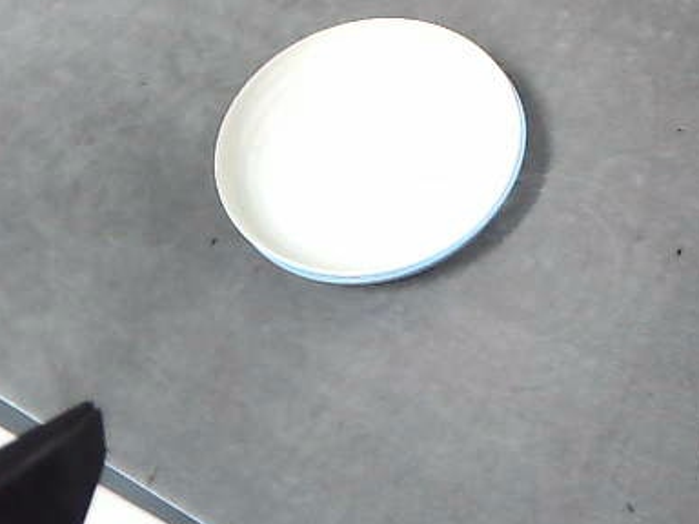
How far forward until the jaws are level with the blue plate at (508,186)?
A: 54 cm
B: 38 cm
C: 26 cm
B
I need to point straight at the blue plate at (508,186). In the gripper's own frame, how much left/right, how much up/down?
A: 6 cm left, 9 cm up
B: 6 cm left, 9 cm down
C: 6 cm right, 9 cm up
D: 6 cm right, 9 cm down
D
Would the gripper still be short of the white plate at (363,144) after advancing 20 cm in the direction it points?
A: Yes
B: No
A
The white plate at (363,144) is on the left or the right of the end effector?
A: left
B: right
A
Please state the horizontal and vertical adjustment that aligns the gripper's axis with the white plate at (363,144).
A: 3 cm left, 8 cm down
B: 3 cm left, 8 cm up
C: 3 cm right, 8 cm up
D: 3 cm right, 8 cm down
A
